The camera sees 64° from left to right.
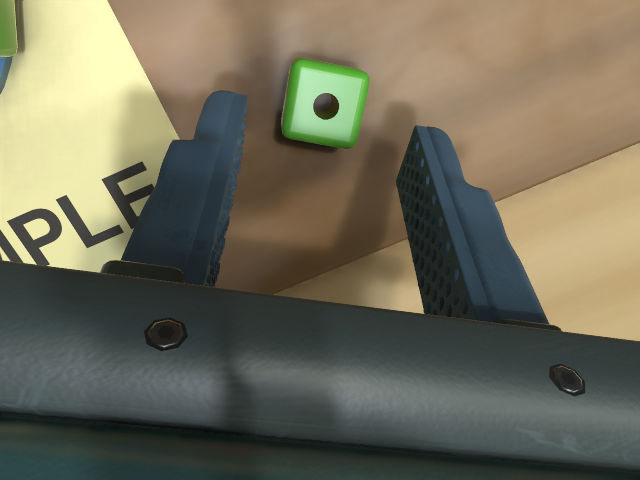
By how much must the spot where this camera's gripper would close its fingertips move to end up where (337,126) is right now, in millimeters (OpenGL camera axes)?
(4, 6, -8)

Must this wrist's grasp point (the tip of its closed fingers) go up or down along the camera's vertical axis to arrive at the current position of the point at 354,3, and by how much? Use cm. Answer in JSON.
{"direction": "up", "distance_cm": 4.8}

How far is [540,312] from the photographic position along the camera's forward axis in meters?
0.095

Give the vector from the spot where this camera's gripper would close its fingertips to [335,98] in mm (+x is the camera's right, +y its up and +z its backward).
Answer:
(3, 15, -12)

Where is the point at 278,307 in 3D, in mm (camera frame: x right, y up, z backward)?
(-5, -9, -66)

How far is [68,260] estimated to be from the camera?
191mm

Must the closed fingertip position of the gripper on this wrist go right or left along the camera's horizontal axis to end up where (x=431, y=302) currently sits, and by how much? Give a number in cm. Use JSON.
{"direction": "right", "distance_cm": 2.3}

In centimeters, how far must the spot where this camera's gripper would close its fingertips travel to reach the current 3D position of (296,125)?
1.2

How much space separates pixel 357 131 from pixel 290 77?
2.6 centimetres

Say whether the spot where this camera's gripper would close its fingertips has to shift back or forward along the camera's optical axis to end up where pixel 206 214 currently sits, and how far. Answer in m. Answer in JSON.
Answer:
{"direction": "back", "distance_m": 0.052}

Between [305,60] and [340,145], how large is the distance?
2.7 centimetres

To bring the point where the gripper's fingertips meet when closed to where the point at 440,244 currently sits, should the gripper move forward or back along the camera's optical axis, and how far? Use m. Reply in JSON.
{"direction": "back", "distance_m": 0.038}

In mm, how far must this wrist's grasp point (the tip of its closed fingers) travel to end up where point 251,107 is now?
40

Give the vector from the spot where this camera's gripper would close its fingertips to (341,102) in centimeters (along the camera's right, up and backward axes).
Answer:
(0.5, 1.2, -0.5)

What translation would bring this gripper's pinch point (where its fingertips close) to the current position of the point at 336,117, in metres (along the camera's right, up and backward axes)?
(0.003, 0.008, -0.007)

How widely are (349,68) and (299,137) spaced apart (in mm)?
25

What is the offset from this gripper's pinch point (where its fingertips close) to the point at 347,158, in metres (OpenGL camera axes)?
(0.008, 0.000, -0.036)

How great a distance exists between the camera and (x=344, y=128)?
0.518ft

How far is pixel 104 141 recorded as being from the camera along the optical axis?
177 mm

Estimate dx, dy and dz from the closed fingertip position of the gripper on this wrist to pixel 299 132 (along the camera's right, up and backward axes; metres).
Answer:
(-0.008, 0.004, -0.007)
